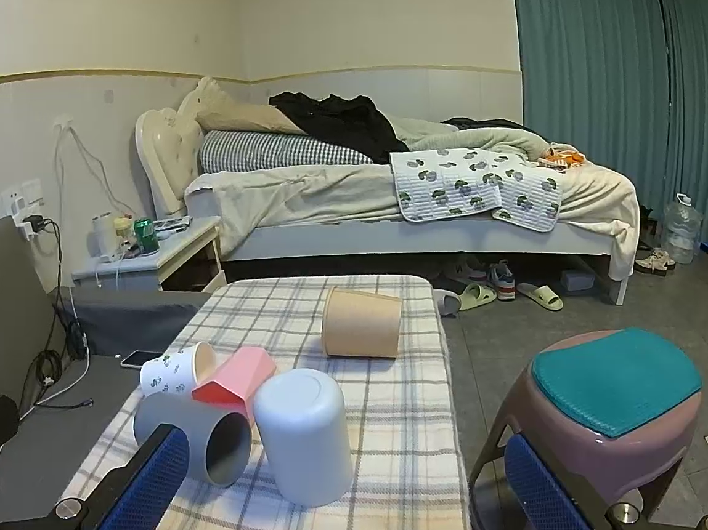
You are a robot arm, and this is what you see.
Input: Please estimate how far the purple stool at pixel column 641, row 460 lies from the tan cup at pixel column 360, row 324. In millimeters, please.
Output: about 408mm
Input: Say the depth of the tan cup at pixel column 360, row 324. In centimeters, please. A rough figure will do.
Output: about 43cm
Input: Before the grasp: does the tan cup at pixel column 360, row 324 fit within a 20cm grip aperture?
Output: yes
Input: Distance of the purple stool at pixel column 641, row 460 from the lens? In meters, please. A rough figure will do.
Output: about 0.35m
